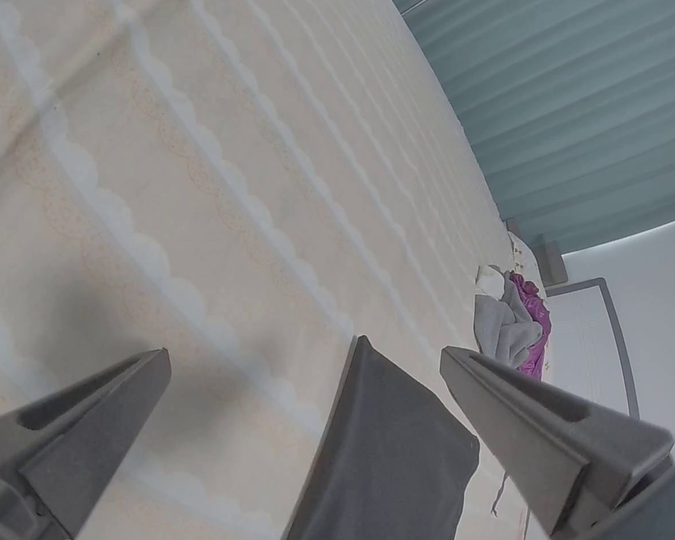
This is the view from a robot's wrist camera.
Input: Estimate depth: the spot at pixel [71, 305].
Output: 0.098 meters
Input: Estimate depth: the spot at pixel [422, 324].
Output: 0.364 meters
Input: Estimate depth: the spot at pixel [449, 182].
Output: 0.639 meters
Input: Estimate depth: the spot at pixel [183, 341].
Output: 0.139 meters
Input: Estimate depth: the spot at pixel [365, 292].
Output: 0.276 meters
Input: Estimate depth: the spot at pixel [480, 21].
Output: 1.010 meters
